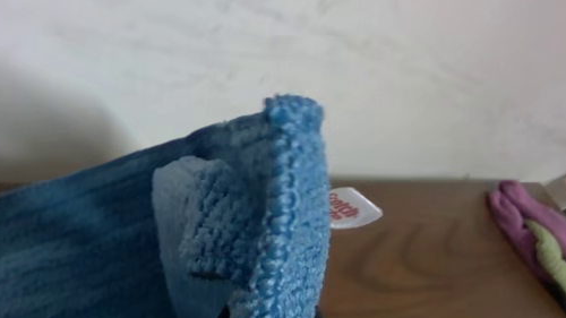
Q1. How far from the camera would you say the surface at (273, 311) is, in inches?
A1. 2.5in or so.

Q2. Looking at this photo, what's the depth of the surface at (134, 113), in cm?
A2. I'd estimate 27.5cm.

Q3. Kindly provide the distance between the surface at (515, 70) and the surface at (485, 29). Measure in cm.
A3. I get 13.3cm.

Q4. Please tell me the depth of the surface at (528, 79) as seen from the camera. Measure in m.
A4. The surface at (528, 79) sits about 0.501m away.

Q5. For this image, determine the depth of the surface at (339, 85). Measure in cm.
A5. Approximately 34.7cm.

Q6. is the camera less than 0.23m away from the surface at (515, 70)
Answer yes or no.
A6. No.

